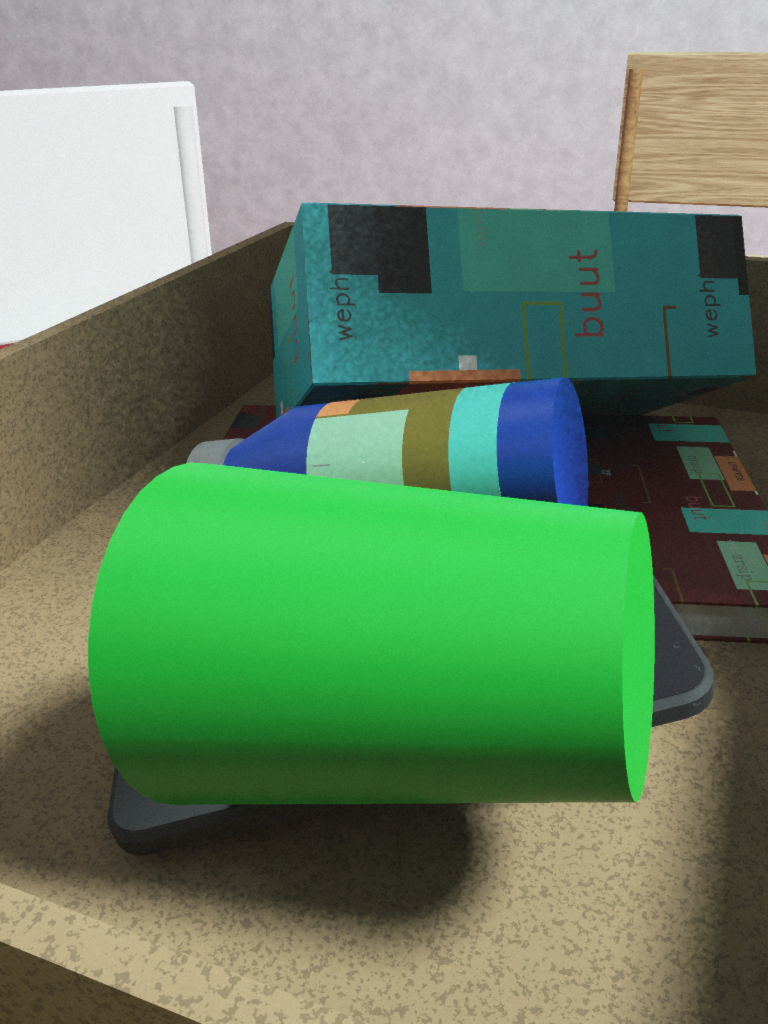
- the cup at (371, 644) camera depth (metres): 0.16
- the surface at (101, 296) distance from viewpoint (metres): 1.37
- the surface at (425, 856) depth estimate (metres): 0.22
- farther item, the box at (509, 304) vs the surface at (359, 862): box at (509, 304)
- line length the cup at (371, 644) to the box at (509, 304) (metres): 0.19
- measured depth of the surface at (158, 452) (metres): 0.41
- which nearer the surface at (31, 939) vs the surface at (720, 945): surface at (31, 939)
